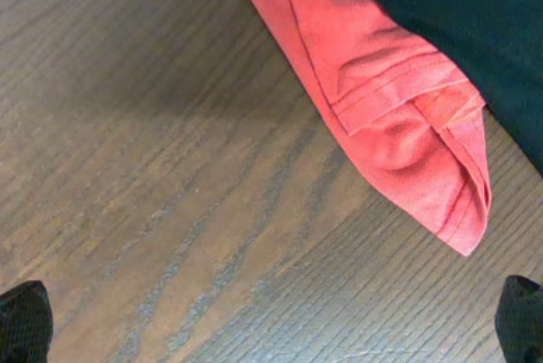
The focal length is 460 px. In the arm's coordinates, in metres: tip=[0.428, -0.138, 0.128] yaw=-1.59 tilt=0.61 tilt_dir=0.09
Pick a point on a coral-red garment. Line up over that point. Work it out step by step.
Coral-red garment: pixel (396, 101)
Where the gripper would land: (290, 267)
Gap right in the picture ≈ 0.051 m
Gap up in the picture ≈ 0.078 m
Picture right, in the arm's axes = (cos(yaw), sin(yaw)) = (cos(-1.59), sin(-1.59)) = (-0.019, -1.000)
Picture up, in the arm's axes = (-sin(yaw), cos(yaw)) = (1.000, -0.019)
Move = gap right × picture right + gap up × picture up = 0.051 × (-0.019, -1.000) + 0.078 × (1.000, -0.019) = (0.077, -0.052) m
Target = tip + move = (0.428, -0.138) + (0.077, -0.052) = (0.505, -0.190) m
Distance to move = √(0.077² + (-0.052)²) = 0.093 m
Already lined up (within 0.02 m)? 0.093 ≥ 0.02, so no
